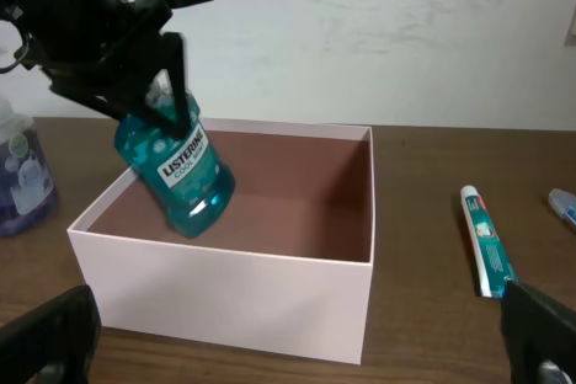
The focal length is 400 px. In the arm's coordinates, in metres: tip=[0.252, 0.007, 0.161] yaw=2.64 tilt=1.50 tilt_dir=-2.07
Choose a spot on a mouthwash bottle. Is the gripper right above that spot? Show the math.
Mouthwash bottle: pixel (182, 170)
Spot straight below the gripper: below the image
Error right in the image ≈ -0.090 m
Error up in the image ≈ 0.215 m
Image right, in the arm's axes = (cos(yaw), sin(yaw)) = (cos(2.64), sin(2.64)) = (-0.877, 0.481)
Image up, in the arm's axes = (-sin(yaw), cos(yaw)) = (-0.481, -0.877)
Move = error right × image right + error up × image up = -0.090 × (-0.877, 0.481) + 0.215 × (-0.481, -0.877) = (-0.024, -0.232) m
Goal = tip + move = (0.252, 0.007) + (-0.024, -0.232) = (0.228, -0.225) m
Length of the move = √((-0.024)² + (-0.232)²) = 0.233 m
Lined up (within 0.02 m)? 0.233 ≥ 0.02, so no
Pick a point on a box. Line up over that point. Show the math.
Box: pixel (259, 286)
Spot straight below the gripper: below the image
Error right in the image ≈ -0.020 m
Error up in the image ≈ 0.108 m
Image right, in the arm's axes = (cos(yaw), sin(yaw)) = (cos(2.64), sin(2.64)) = (-0.877, 0.481)
Image up, in the arm's axes = (-sin(yaw), cos(yaw)) = (-0.481, -0.877)
Move = error right × image right + error up × image up = -0.020 × (-0.877, 0.481) + 0.108 × (-0.481, -0.877) = (-0.034, -0.104) m
Goal = tip + move = (0.252, 0.007) + (-0.034, -0.104) = (0.218, -0.097) m
Length of the move = √((-0.034)² + (-0.104)²) = 0.109 m
Lined up before the move (within 0.02 m)? 0.109 ≥ 0.02, so no
